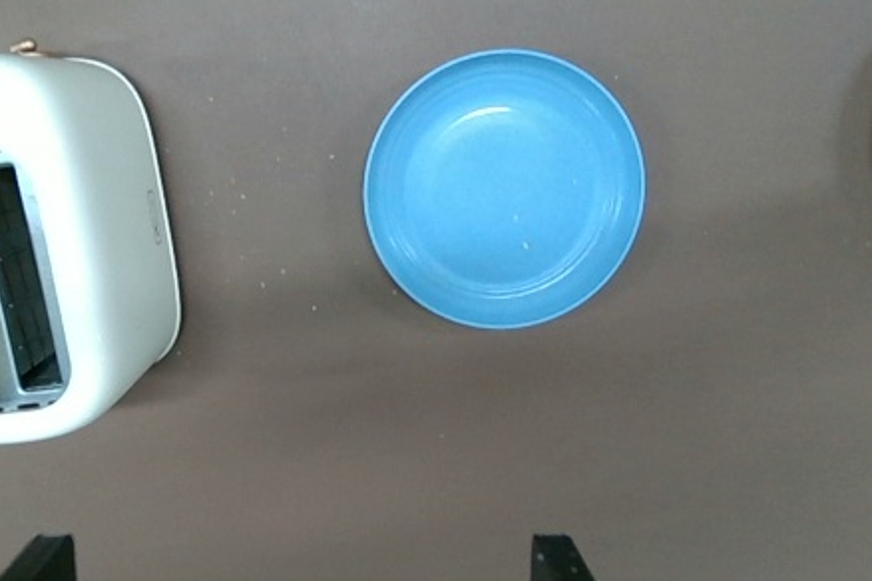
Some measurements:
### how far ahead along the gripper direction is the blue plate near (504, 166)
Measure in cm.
40.6

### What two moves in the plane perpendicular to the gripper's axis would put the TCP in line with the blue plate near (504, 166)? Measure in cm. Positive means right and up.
11.8, 9.5

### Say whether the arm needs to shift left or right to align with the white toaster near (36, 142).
left

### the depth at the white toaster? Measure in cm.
41.4

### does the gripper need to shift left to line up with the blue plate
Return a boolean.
false

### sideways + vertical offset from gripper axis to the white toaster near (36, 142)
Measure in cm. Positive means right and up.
-16.2, 10.3

